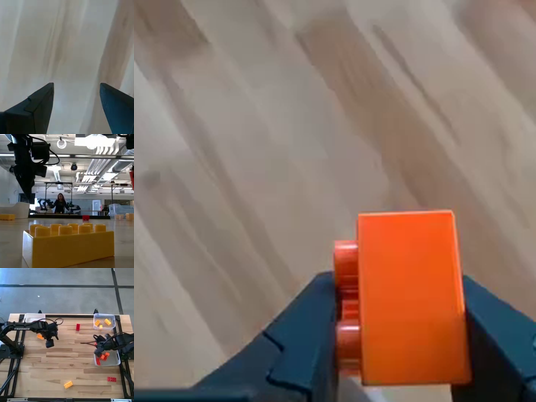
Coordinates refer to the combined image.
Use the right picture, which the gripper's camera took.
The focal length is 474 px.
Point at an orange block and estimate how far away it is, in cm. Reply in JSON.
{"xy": [411, 284], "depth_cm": 8.9}
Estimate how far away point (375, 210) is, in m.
0.271
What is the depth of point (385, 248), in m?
0.091
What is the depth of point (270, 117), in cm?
28.2
